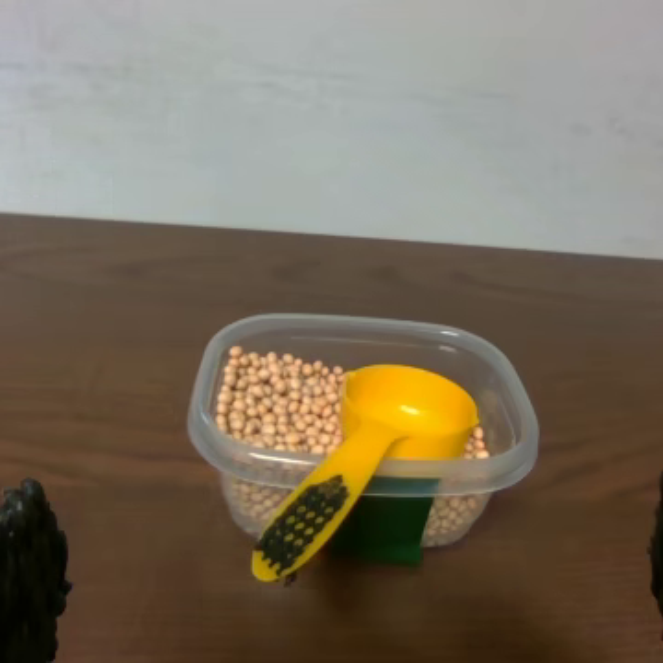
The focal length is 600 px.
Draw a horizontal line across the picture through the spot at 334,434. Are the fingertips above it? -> no
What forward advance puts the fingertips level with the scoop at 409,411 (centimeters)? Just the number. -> 18.0
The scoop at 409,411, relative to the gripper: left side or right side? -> right
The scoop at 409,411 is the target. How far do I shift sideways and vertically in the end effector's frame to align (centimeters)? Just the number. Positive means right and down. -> (3.1, 8.8)
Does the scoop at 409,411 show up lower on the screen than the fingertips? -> no
